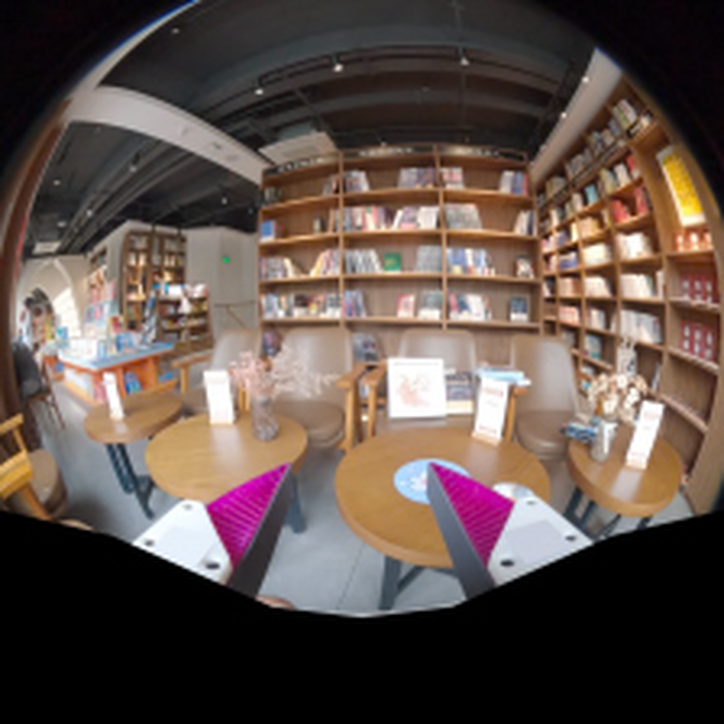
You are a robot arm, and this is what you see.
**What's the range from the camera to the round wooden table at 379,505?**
59 centimeters

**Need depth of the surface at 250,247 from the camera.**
549 centimeters

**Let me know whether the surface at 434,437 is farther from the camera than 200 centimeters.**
no

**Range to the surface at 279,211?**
241 centimeters

